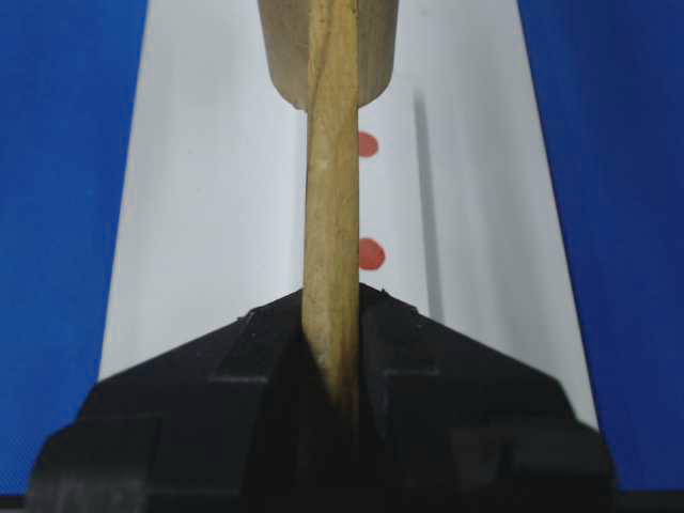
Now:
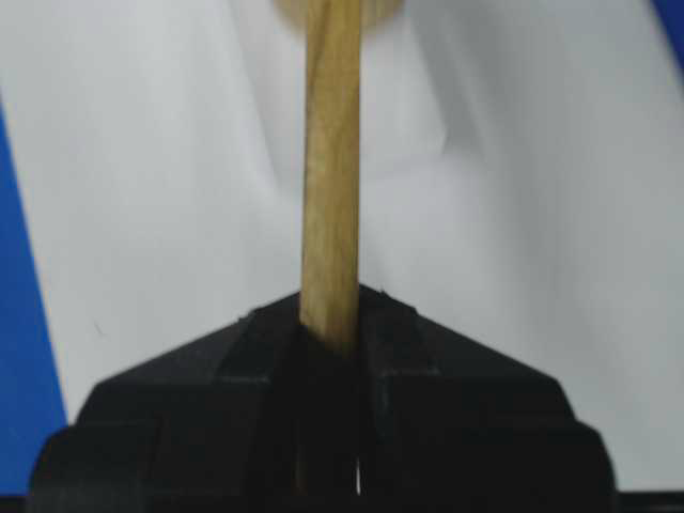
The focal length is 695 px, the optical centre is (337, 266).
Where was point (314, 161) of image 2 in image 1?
moved
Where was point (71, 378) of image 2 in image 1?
out of view
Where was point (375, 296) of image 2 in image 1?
on the gripper
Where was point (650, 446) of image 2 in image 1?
out of view
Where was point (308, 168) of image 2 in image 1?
moved
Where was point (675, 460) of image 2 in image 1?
out of view
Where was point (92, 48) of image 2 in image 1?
[194, 324]
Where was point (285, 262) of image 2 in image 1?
out of view
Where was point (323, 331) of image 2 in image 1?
moved
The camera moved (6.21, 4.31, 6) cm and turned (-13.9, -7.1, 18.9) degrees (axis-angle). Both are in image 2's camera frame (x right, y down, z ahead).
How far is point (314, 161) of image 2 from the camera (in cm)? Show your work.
Match in image 1: it moved, so can't triangulate
Estimated depth ≈ 12.4 cm
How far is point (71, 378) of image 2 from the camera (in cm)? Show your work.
Match in image 1: out of view, so can't triangulate
Estimated depth ≈ 22.8 cm
